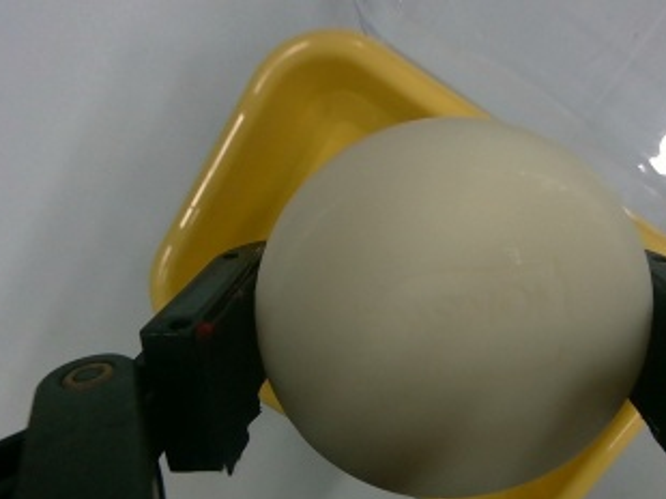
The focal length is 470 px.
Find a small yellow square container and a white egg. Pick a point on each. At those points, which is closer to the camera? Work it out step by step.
Small yellow square container: pixel (334, 89), depth ≈ 12.9 cm
White egg: pixel (454, 289), depth ≈ 7.2 cm
Depths: 7.2 < 12.9
Closer to the camera: white egg
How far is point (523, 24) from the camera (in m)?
0.138
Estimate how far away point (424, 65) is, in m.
0.143
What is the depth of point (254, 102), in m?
0.115
